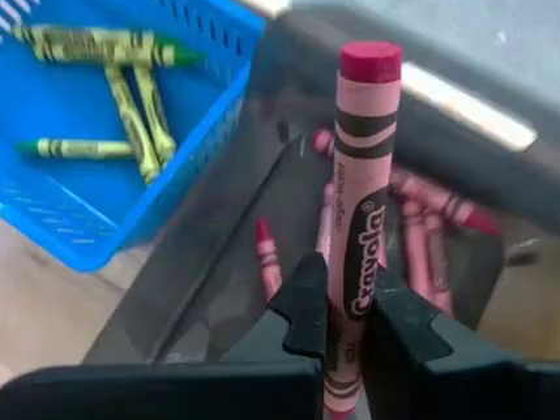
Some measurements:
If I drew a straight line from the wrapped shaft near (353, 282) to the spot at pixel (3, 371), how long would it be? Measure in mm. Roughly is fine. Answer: 187
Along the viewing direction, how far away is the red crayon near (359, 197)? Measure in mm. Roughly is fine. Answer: 73
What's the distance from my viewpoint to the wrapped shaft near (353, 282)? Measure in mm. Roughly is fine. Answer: 81
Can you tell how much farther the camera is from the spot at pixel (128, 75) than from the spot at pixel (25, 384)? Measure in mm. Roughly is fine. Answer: 183
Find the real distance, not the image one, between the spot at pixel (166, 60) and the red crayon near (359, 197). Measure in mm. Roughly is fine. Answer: 160
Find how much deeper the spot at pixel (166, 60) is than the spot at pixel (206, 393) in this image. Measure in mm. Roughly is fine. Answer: 167
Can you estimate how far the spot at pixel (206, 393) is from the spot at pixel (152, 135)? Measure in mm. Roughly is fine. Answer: 181
